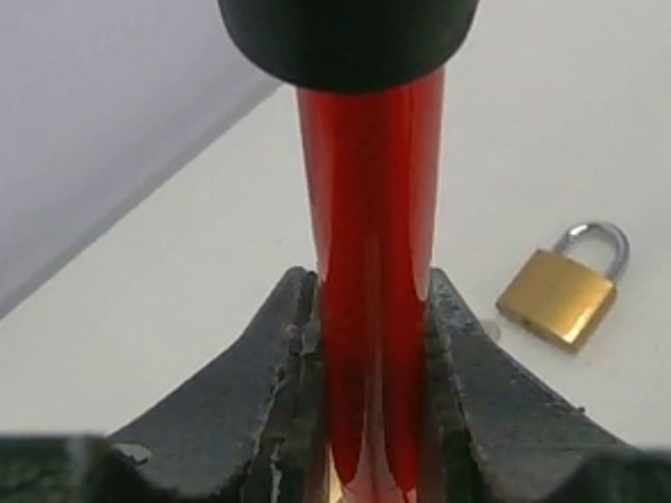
Judging by the image, how wide do you think the small brass padlock seen at (560, 297) is, in cm? 4.6
camera to the small brass padlock seen at (560, 297) distance pls
Report lengths in cm. 44.5
